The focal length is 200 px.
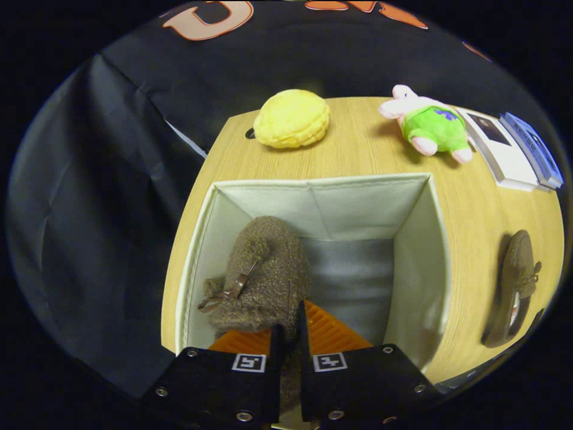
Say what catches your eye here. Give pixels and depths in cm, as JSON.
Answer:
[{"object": "table", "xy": [356, 149], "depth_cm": 35.8}, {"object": "yellow plush", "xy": [292, 117], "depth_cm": 31.8}, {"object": "green toy", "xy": [431, 125], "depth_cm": 21.9}, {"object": "open box", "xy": [426, 251], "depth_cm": 12.4}, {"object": "fuzzy shoe", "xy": [262, 275], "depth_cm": 12.7}]

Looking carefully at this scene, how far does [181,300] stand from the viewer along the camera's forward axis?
129 mm

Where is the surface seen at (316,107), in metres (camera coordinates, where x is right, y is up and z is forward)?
(0.056, 0.237, 0.319)

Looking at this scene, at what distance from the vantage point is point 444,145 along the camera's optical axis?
9.11 inches

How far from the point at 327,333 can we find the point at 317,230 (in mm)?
168

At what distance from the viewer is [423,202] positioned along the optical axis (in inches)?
5.11

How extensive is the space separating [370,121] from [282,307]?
46.1cm

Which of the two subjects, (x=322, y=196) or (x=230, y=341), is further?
(x=322, y=196)

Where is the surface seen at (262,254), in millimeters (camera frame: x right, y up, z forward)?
(-18, -33, 142)

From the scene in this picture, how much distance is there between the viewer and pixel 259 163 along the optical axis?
421 millimetres

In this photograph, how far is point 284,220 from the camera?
218 millimetres

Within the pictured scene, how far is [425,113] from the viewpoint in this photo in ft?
0.718

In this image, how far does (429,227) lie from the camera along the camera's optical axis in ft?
0.390

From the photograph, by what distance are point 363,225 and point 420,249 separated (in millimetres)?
80

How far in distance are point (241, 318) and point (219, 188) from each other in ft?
0.427

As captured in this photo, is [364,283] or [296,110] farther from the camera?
[296,110]

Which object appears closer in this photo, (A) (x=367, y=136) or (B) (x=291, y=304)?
(B) (x=291, y=304)

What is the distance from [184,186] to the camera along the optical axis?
781 millimetres
